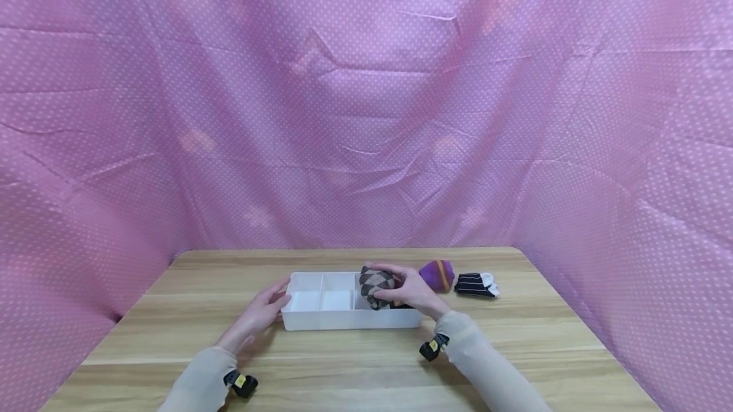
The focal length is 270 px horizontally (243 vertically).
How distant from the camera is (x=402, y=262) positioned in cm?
79.4

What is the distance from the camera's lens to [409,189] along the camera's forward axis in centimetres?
74.2

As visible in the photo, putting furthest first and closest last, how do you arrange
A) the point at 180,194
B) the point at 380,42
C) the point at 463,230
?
the point at 463,230 > the point at 180,194 > the point at 380,42

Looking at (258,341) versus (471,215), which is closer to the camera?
(258,341)

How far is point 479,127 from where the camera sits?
0.66 m

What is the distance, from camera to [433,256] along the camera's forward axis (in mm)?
832

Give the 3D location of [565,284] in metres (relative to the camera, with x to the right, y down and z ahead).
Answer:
(0.527, 0.234, 0.746)

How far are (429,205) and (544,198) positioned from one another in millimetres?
323

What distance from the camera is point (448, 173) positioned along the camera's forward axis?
71.7 centimetres

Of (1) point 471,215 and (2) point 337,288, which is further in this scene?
(1) point 471,215

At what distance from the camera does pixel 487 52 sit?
59.1 cm

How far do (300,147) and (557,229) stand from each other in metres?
0.74

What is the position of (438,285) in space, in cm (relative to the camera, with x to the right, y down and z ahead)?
(16.2, 21.3, 66.5)

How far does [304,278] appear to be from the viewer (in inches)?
25.19

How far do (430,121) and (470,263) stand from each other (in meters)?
0.46

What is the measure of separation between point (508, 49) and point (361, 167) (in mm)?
419

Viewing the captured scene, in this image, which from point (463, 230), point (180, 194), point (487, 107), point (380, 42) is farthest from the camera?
point (463, 230)

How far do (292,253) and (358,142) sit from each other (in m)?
0.42

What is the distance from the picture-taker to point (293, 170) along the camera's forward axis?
70.7 cm

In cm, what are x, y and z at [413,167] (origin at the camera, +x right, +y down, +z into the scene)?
(10.9, -11.2, 71.0)

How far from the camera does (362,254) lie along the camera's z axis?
2.698 ft

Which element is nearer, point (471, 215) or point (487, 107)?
point (487, 107)

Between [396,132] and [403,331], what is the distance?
0.49 m
